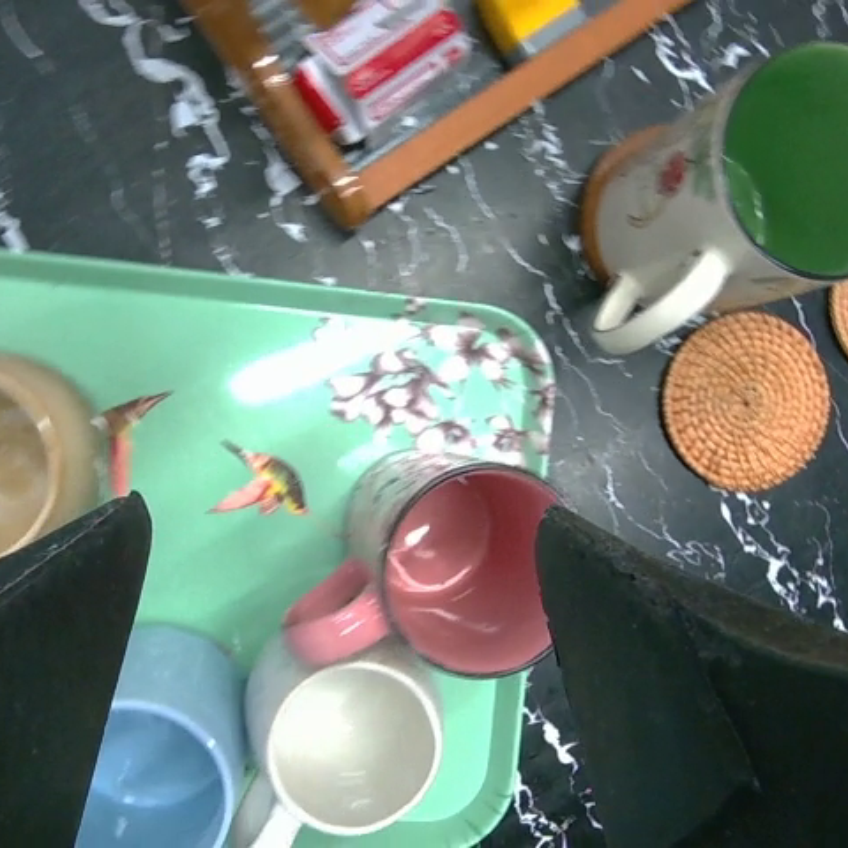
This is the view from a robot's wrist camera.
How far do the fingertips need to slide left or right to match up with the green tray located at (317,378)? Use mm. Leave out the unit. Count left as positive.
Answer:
15
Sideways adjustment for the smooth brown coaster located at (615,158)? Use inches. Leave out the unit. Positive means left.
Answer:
-6.1
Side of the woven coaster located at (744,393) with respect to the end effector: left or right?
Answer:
right
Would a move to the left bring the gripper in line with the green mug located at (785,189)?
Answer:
no
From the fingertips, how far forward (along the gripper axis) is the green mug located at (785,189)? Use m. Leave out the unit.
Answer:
0.256
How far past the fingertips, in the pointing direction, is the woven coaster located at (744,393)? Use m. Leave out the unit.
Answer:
0.201
